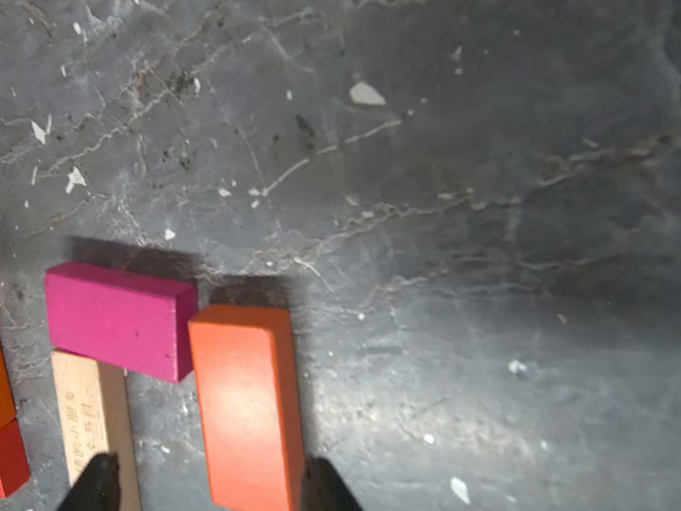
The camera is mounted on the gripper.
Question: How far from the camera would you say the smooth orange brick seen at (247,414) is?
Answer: Looks like 0.150 metres.

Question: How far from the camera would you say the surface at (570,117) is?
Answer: Looks like 0.126 metres.

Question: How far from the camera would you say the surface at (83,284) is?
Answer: Looks like 0.154 metres.

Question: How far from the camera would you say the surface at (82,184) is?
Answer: Looks like 0.162 metres.

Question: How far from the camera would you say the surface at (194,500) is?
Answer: Looks like 0.184 metres.

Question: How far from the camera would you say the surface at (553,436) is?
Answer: Looks like 0.146 metres.

